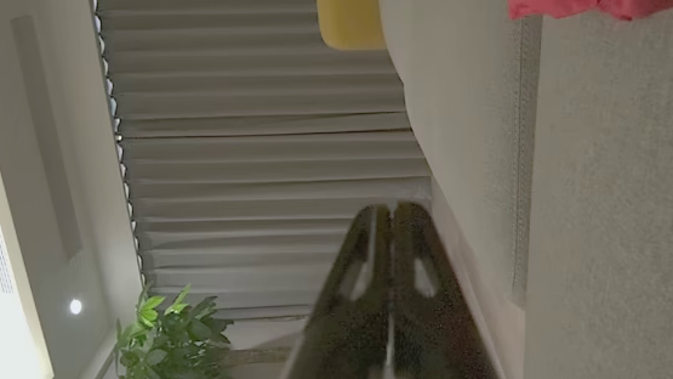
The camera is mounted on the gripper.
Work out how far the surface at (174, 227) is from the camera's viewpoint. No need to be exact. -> 412 centimeters
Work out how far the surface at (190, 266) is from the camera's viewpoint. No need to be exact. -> 423 centimeters
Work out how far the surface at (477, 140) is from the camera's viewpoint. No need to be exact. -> 65 centimeters
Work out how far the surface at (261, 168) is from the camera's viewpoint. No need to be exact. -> 393 centimeters
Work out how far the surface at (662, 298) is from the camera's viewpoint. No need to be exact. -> 20 centimeters
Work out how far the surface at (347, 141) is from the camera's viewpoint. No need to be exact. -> 383 centimeters
